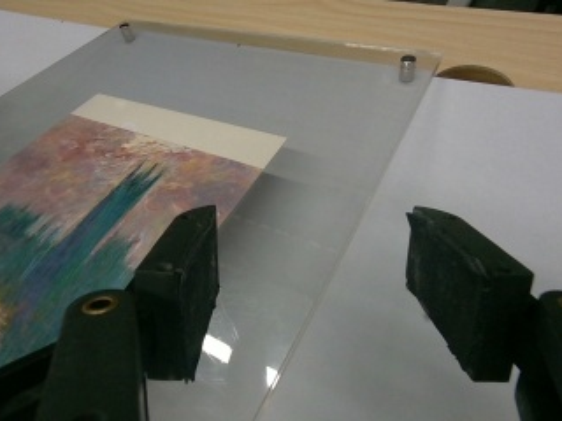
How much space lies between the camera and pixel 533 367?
0.218 ft

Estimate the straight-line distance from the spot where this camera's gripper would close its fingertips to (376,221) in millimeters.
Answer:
67

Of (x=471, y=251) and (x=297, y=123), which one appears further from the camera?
(x=297, y=123)

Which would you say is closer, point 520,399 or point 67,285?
point 520,399

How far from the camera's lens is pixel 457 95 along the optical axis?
0.198 metres

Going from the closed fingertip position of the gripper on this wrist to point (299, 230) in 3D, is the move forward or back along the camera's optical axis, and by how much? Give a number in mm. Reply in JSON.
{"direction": "forward", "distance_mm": 64}

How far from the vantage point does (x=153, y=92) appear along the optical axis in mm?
255

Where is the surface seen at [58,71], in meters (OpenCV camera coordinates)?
(-0.173, -0.109, 0.295)

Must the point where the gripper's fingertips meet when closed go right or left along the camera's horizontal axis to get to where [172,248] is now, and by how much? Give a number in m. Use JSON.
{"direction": "left", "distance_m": 0.031}

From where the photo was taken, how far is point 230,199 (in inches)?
6.02

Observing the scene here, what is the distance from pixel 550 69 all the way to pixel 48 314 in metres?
0.284

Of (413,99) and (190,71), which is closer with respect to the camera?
(413,99)

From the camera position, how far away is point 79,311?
0.211 feet

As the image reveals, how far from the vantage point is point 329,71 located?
230 millimetres

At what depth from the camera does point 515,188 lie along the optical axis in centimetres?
16.4

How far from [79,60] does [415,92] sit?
0.253 meters

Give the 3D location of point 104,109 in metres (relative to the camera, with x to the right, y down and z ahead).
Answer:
(-0.099, -0.057, 0.213)

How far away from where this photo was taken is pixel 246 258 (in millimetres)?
174

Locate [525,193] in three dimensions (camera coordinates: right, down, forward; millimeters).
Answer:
(105, -7, 162)

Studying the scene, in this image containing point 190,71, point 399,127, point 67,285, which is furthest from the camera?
point 190,71

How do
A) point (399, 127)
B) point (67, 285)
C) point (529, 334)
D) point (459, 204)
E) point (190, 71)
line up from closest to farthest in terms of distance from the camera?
point (529, 334) → point (67, 285) → point (459, 204) → point (399, 127) → point (190, 71)

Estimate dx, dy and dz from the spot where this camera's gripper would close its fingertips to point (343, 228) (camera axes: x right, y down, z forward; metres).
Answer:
(0.019, 0.002, 0.060)

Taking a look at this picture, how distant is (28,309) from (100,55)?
232 millimetres

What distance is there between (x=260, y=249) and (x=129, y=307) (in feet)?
0.365

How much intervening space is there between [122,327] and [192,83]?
8.65 inches

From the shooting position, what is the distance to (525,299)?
0.223ft

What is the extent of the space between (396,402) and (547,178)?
0.115m
